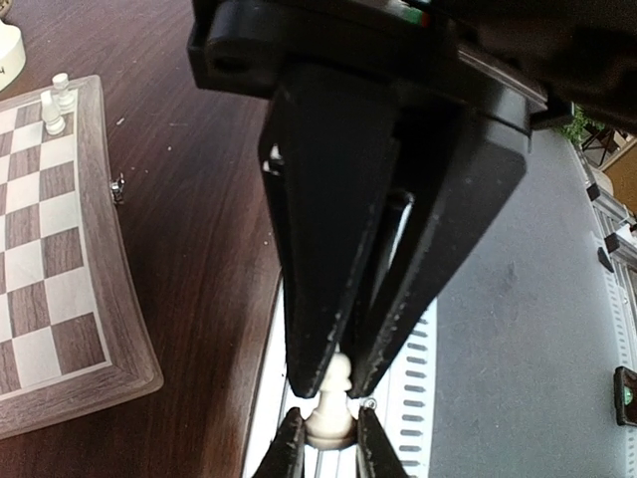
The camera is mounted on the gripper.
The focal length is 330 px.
distance camera to the spot at (326,39) ... 0.048 m
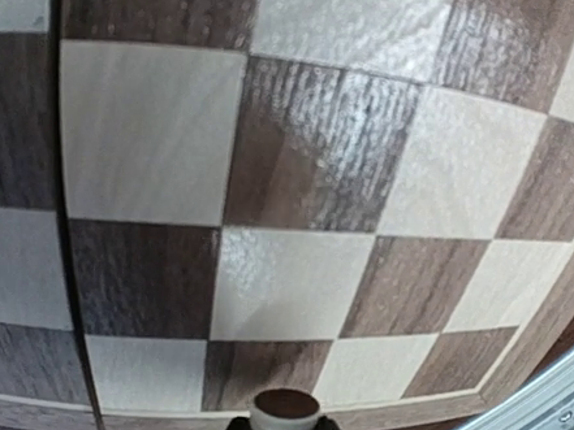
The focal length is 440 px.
distance camera to the spot at (384,126) ... 0.071 m
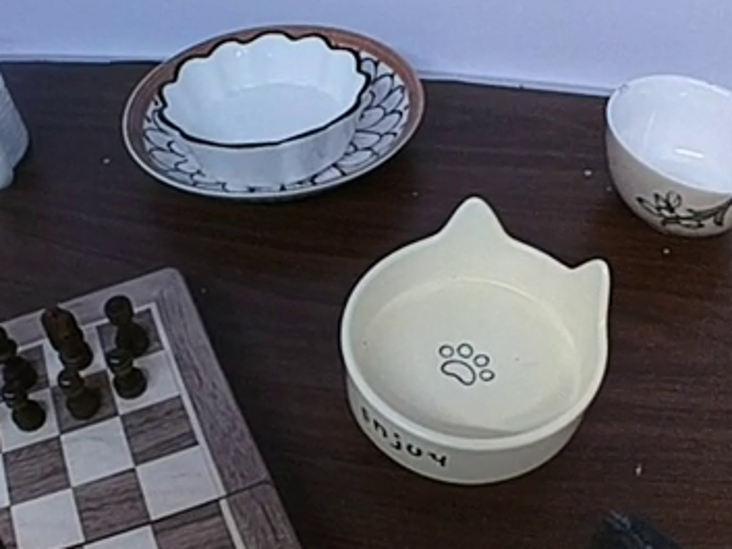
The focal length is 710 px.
distance camera to the spot at (160,170) ... 0.421 m
